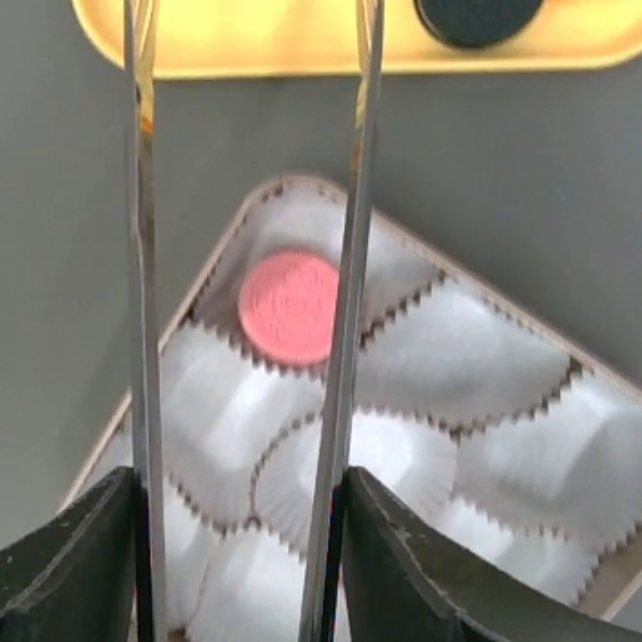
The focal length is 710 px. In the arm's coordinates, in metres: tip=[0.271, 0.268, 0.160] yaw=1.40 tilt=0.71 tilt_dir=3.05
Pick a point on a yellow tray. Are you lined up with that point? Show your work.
Yellow tray: pixel (247, 8)
Where the gripper would land if lowered vertically: (264, 386)
Gap right in the image: about -0.009 m
Gap up in the image: about 0.141 m
Image right, in the arm's axes = (cos(yaw), sin(yaw)) = (cos(1.40), sin(1.40)) = (0.170, 0.985)
Image up, in the arm's axes = (-sin(yaw), cos(yaw)) = (-0.985, 0.170)
Move = gap right * image right + gap up * image up = -0.009 * (0.170, 0.985) + 0.141 * (-0.985, 0.170) = (-0.140, 0.015) m
New position = tip + move = (0.271, 0.268) + (-0.140, 0.015) = (0.131, 0.283) m
Length of the move = sqrt((-0.140)^2 + 0.015^2) = 0.141 m
Lined up (within 0.02 m)? 0.141 >= 0.02, so no
